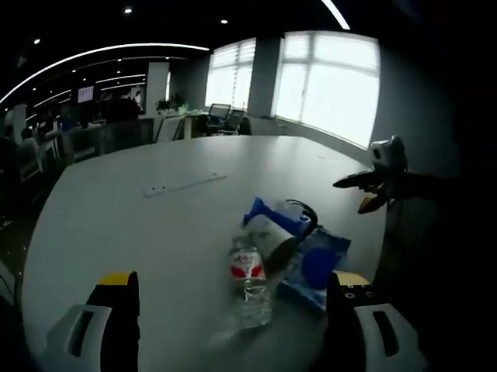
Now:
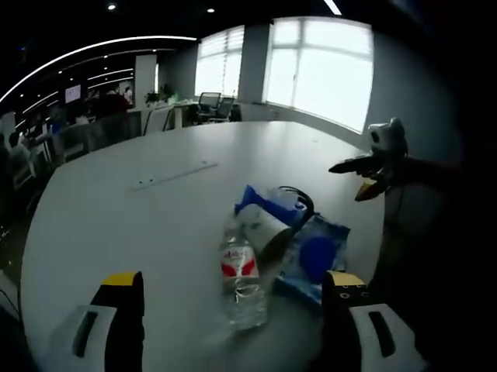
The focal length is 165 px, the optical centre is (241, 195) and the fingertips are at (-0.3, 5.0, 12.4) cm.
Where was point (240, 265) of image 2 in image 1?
[249, 268]
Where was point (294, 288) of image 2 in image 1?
[297, 292]
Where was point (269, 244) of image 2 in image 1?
[275, 251]
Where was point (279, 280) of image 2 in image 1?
[284, 284]
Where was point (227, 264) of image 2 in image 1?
[238, 267]
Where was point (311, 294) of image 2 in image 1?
[313, 299]
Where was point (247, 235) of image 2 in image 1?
[255, 242]
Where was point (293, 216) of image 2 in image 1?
[298, 227]
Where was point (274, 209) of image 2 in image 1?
[281, 220]
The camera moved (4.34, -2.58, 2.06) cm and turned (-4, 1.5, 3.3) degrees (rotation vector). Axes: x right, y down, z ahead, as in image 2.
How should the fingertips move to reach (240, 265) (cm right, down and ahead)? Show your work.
In image 1: (249, 268)
Lens distortion: too large to triangulate
Depth ≈ 21.0 cm
Right of the camera ≈ -0.1 cm
Down from the camera ≈ 9.5 cm
Offset = (right, down, depth) - fingertips = (-0.1, 9.5, 21.0) - (-0.3, 5.0, 12.4) = (0.2, 4.5, 8.6) cm
Is that point where the fingertips would close? no
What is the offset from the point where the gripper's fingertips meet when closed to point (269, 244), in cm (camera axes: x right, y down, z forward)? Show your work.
In image 1: (275, 251)
Lens distortion: too large to triangulate
Depth ≈ 25.0 cm
Right of the camera ≈ 4.4 cm
Down from the camera ≈ 7.7 cm
Offset = (right, down, depth) - fingertips = (4.4, 7.7, 25.0) - (-0.3, 5.0, 12.4) = (4.7, 2.7, 12.6) cm
Is that point where the fingertips would close? no
